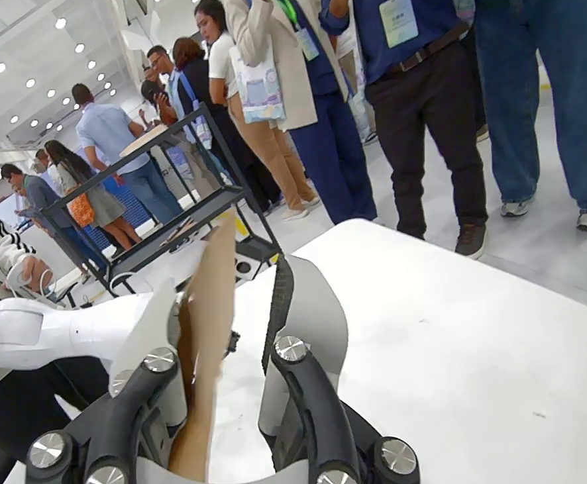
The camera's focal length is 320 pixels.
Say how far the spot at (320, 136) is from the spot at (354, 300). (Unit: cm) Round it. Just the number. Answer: 108
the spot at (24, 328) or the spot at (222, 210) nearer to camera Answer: spot at (24, 328)
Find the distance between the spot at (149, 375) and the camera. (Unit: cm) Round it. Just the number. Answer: 8
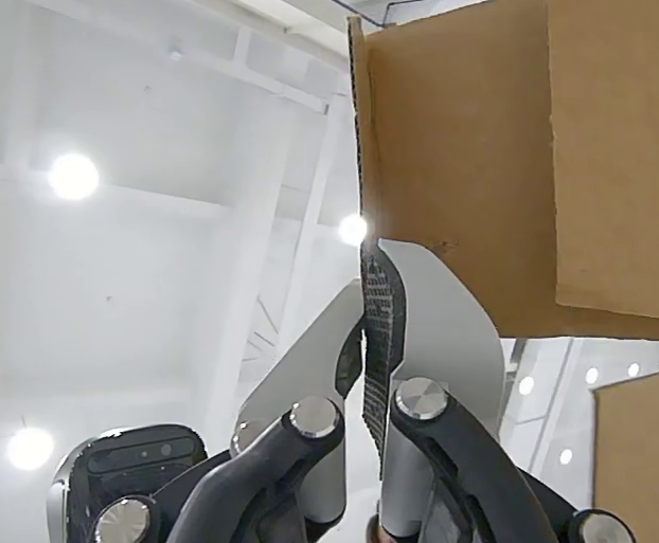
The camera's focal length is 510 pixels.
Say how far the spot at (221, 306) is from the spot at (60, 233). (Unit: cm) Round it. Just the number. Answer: 114
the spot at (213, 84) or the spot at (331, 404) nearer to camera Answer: spot at (331, 404)
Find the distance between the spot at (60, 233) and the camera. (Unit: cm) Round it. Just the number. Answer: 338
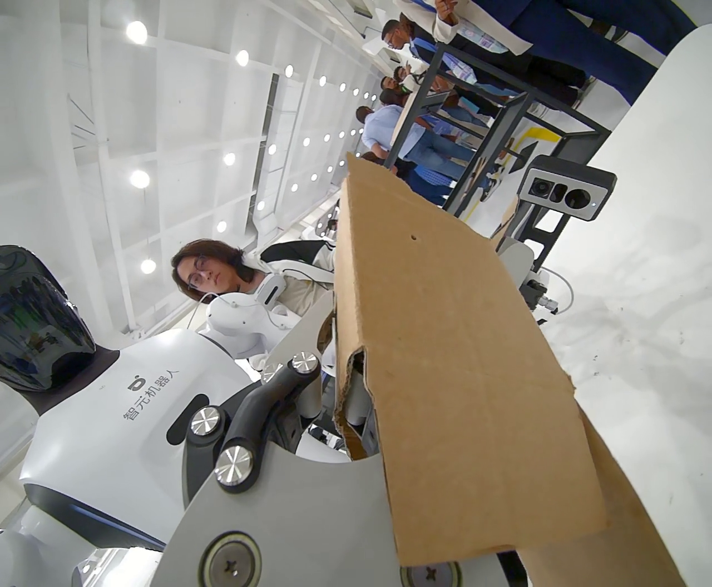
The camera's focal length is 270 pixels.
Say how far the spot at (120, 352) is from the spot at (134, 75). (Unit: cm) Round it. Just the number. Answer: 359
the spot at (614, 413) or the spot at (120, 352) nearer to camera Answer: spot at (614, 413)
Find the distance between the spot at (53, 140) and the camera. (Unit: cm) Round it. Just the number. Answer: 216
